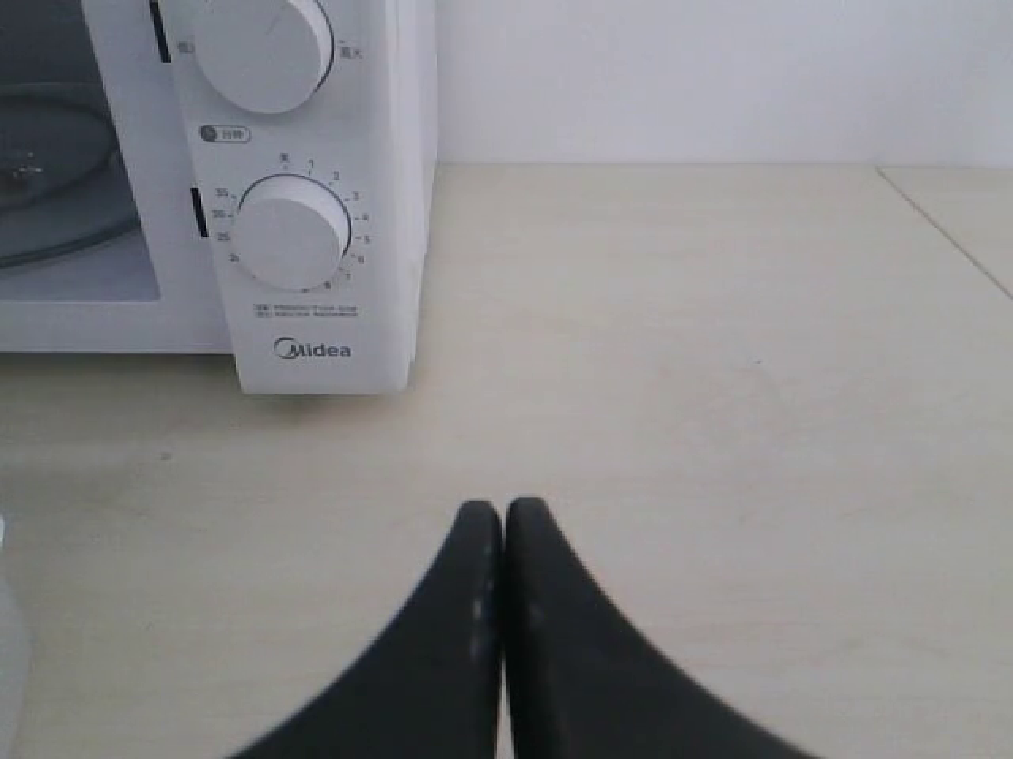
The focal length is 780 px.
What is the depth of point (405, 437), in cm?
38.8
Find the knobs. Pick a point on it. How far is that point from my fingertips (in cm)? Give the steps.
Where the fingertips would meet: pixel (500, 552), depth ≈ 12.0 cm
Knobs: pixel (293, 233), depth ≈ 31.6 cm
Forward = object depth - fingertip depth = 31.6 - 12.0 = 19.6 cm
Right of the fingertips ≈ -8.4 cm
Down from the fingertips ≈ -7.7 cm
Distance = √(forward² + right² + down²) = √(19.6² + (-8.4)² + (-7.7)²) = 22.7 cm
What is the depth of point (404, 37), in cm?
32.8
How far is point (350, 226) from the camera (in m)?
0.33
